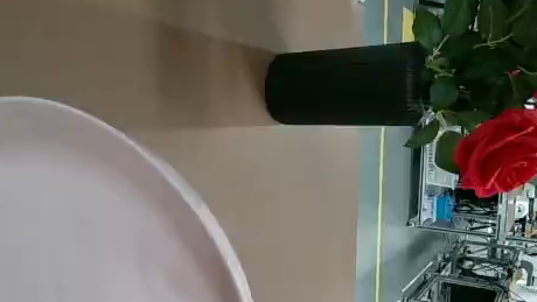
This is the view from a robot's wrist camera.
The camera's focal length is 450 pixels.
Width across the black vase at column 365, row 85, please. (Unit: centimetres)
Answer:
about 8.7 cm
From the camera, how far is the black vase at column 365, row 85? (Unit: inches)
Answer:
about 20.0 in
